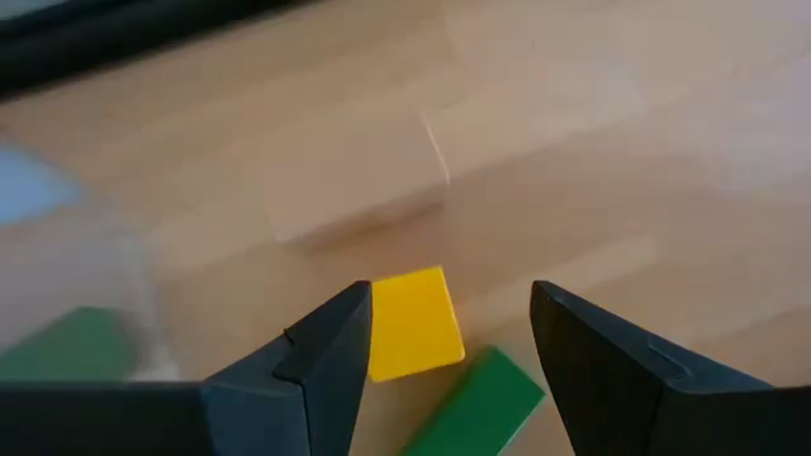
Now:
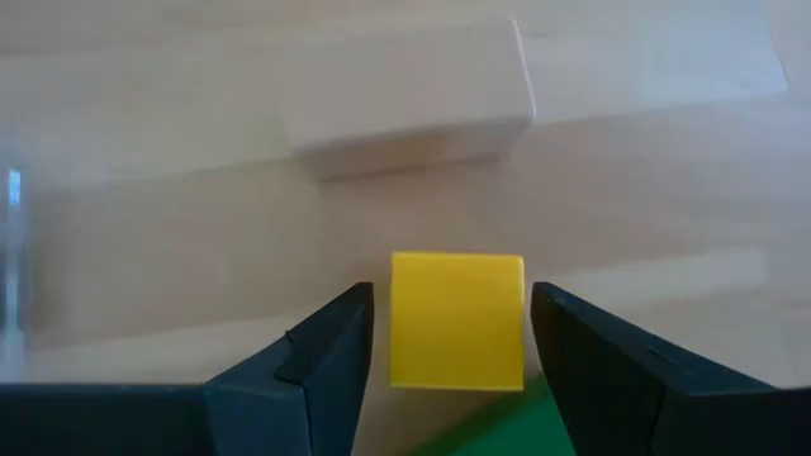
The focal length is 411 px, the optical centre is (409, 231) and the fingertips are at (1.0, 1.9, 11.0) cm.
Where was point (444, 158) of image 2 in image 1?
[396, 217]
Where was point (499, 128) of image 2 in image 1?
[427, 192]
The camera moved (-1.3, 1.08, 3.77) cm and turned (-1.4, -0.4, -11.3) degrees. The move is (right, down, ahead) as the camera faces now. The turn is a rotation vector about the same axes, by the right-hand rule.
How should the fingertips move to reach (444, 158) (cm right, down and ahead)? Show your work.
Match in image 1: (396, 217)
Lens distortion: small
Without the rotation = (396, 217) rotated by (1.4, 0.4, 11.3) degrees = (403, 205)
Disparity in y = 205 - 158 = 47 px
Pixels from centre = 205 - 231 = -26 px
Depth = (focal length * move down - pixels from centre * move ahead) / disparity = (411 * 1.08 - (-26) * 3.77) / 47 = (443.88 - (-98.02)) / 47 = 541.9 / 47 = 11.5 cm
Right of the camera = (x - centre x) * depth / focal length = (444 - 409) * 11.5 / 411 = 1.0 cm
Down from the camera = (y - centre y) * depth / focal length = (158 - 231) * 11.5 / 411 = -2.0 cm
From the fingertips = (right, down, depth) - fingertips = (1.0, -2.0, 11.5) - (1.0, 1.9, 11.0) = (0.0, -3.9, 0.5) cm
Between the fingers? no
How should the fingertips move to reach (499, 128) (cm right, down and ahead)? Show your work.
Match in image 1: (427, 192)
Lens distortion: small
Without the rotation = (427, 192) rotated by (1.4, 0.4, 11.3) degrees = (438, 186)
Disparity in x = 438 - 499 = -61 px
Pixels from centre = 438 - 409 = 29 px
Depth = (focal length * move right - pixels from centre * move ahead) / disparity = (411 * (-1.3) - 29 * 3.77) / (-61) = (-534.3 - 109.33) / (-61) = -643.63 / (-61) = 10.6 cm
Right of the camera = (x - centre x) * depth / focal length = (499 - 409) * 10.6 / 411 = 2.3 cm
Down from the camera = (y - centre y) * depth / focal length = (128 - 231) * 10.6 / 411 = -2.7 cm
From the fingertips = (right, down, depth) - fingertips = (2.3, -2.7, 10.6) - (1.0, 1.9, 11.0) = (1.3, -4.6, -0.4) cm
Between the fingers? no
